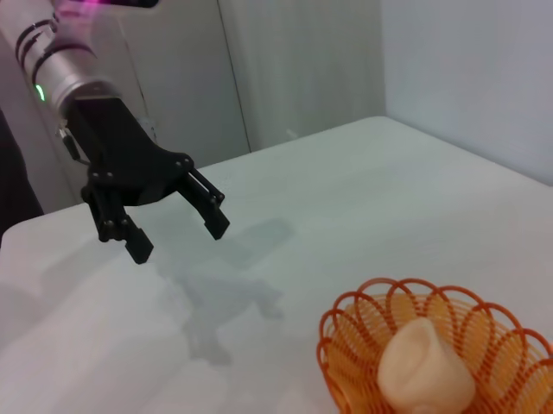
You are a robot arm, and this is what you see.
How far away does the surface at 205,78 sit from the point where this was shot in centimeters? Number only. 165.2
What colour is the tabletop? The tabletop is white.
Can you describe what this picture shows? A robot arm with a black two-fingered gripper reaches over a white table, with an orange woven-looking basket holding a pale, rounded item at the lower right.
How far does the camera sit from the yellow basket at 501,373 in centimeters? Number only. 34.2
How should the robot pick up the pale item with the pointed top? Close the gripper gently around its sides, since it may be soft and could get squashed.
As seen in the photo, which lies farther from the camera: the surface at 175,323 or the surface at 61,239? surface at 61,239
